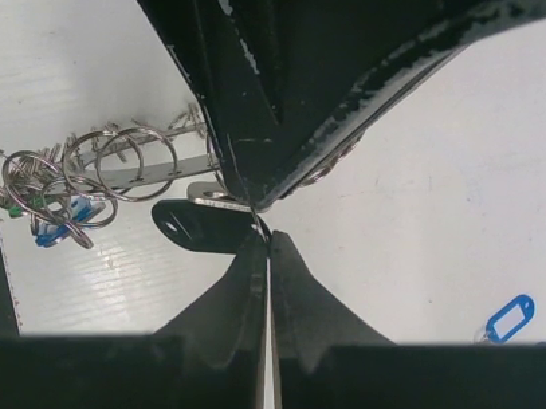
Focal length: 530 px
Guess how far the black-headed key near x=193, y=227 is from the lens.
around 16.9 cm
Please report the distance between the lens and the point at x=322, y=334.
around 8.0 cm
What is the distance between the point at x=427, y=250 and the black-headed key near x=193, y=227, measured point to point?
around 24.1 cm
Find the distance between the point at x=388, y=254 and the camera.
around 35.6 cm
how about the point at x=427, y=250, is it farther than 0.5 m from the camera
nope
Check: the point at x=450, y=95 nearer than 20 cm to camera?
nope
